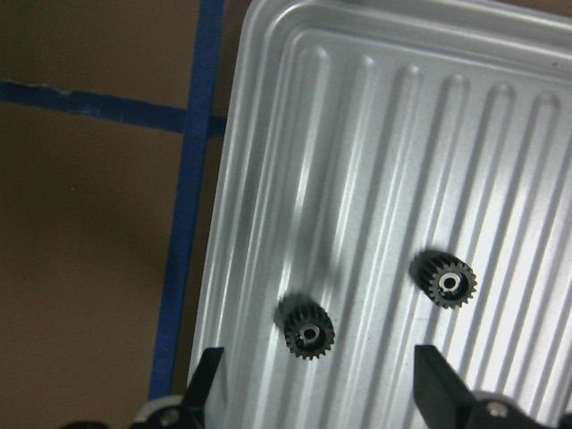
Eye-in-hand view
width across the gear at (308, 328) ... 0.8 inches
